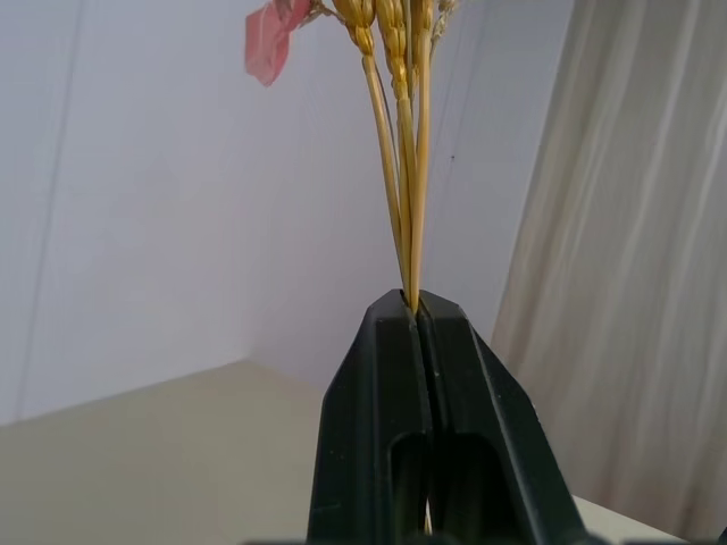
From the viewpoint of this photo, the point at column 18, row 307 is 454 millimeters away.
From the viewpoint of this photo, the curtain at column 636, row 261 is 1173 millimeters away.
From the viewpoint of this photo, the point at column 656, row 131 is 1140 millimeters away.
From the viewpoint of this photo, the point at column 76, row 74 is 450 millimeters away.
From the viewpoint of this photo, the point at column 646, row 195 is 1157 millimeters away.
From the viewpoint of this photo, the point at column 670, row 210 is 1127 millimeters away.
